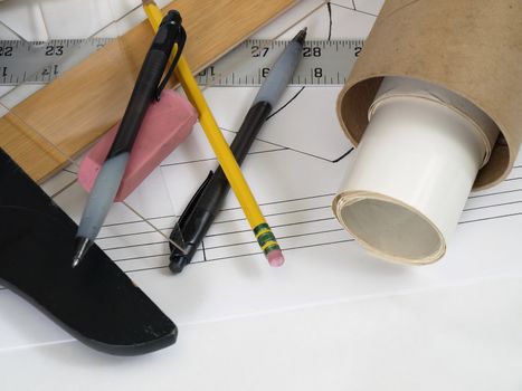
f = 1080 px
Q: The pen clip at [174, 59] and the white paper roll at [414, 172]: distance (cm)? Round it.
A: 15 centimeters.
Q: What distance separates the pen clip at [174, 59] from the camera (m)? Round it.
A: 0.54 meters.
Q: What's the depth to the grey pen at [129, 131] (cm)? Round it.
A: 51 centimeters.
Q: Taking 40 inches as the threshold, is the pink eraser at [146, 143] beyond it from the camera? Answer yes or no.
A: No.
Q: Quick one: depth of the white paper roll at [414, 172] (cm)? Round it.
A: 46 centimeters.
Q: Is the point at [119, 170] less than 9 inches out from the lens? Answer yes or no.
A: No.
